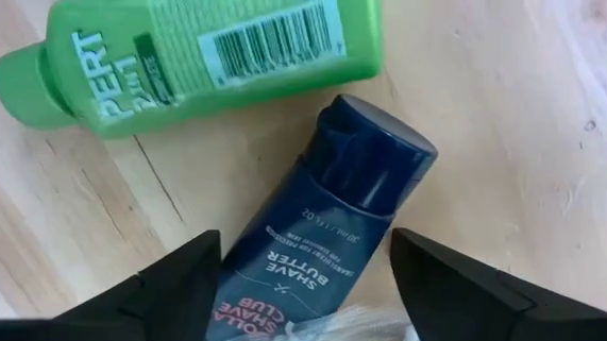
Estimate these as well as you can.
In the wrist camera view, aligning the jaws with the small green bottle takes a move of 0.028 meters left and 0.056 meters up.
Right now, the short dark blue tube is 0.027 meters from the gripper tips.
